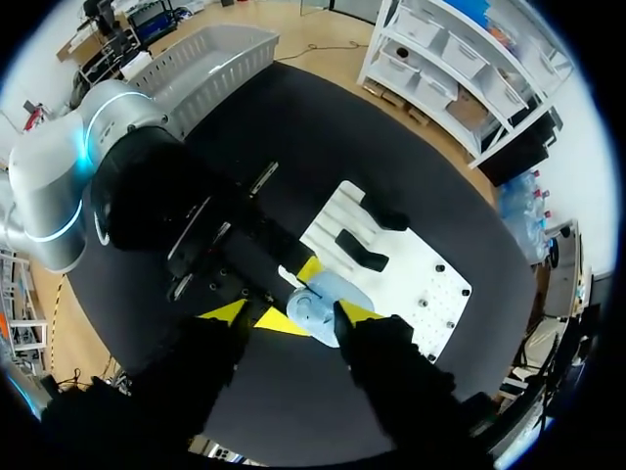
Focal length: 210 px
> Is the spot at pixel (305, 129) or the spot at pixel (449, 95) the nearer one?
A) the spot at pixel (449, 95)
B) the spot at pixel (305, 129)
B) the spot at pixel (305, 129)
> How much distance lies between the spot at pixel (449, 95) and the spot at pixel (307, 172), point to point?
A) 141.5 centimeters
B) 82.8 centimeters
A) 141.5 centimeters
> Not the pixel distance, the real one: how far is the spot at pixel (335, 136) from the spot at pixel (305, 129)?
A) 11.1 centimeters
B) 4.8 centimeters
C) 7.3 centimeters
B) 4.8 centimeters
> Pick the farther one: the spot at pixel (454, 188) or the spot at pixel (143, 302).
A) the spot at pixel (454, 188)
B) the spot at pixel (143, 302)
A) the spot at pixel (454, 188)
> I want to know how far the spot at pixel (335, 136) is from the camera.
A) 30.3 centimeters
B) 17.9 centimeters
A) 30.3 centimeters
